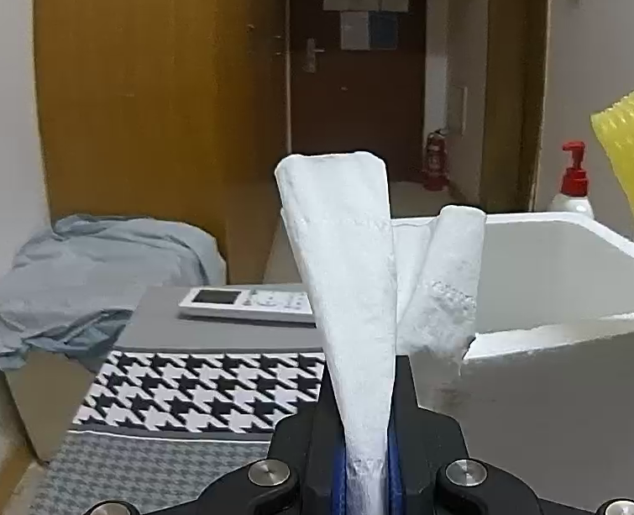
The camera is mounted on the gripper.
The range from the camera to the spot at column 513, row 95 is 2.68 meters.
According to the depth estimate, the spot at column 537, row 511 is 0.07 meters from the camera.
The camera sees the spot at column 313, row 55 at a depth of 3.71 meters.
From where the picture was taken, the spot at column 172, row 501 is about 0.32 meters away.
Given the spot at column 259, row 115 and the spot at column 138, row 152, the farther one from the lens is the spot at column 259, row 115.
